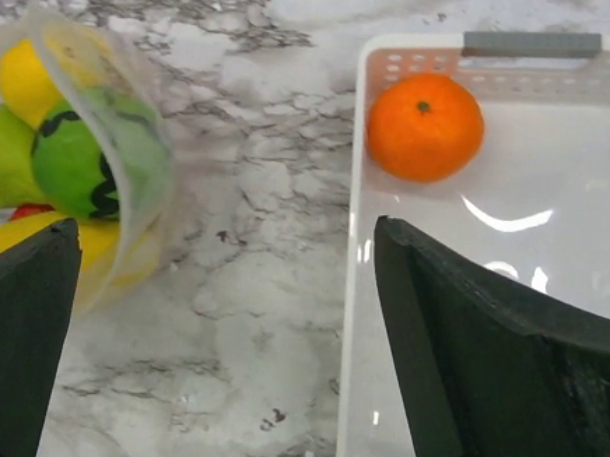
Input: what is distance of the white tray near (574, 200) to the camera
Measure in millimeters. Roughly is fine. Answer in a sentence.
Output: The picture puts the white tray near (574, 200) at a depth of 383mm.
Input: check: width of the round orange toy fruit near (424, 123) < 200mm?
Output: yes
